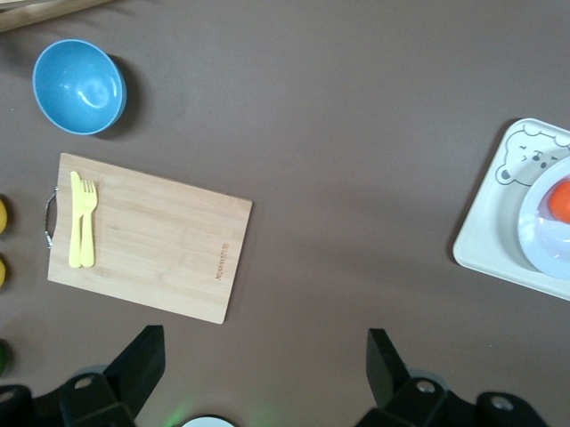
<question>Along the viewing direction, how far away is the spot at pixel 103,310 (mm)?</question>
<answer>About 647 mm.</answer>
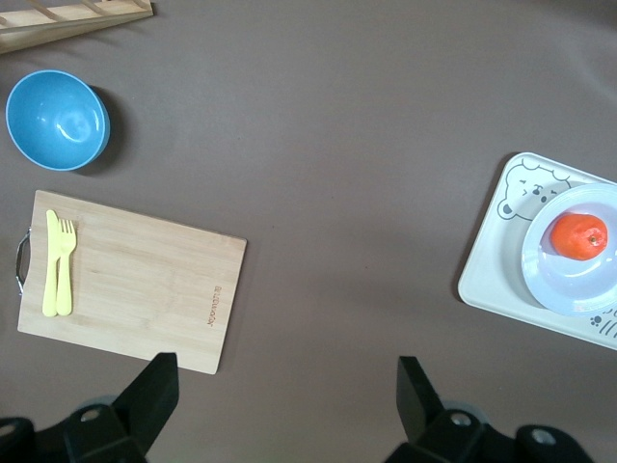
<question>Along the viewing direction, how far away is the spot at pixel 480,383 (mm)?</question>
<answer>About 664 mm.</answer>
